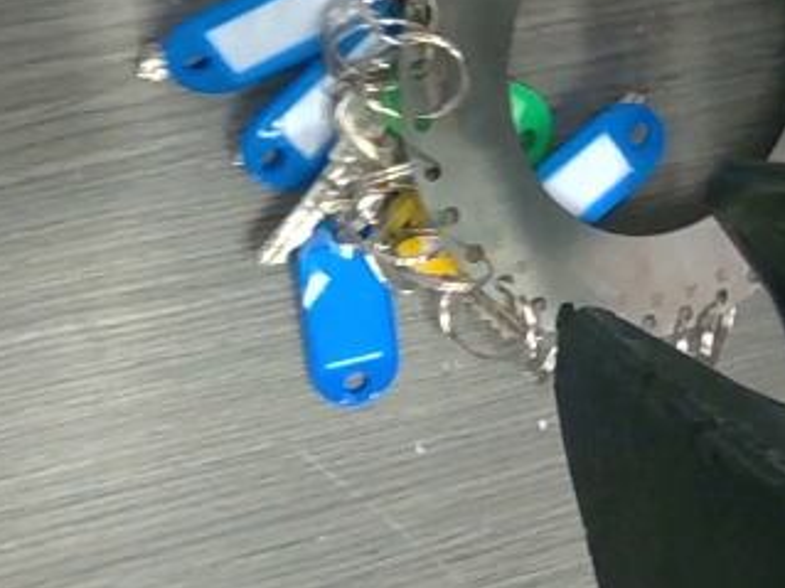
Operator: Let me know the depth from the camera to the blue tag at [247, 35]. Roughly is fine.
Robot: ~214 millimetres
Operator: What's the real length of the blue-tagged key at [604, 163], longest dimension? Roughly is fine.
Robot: ~30 millimetres
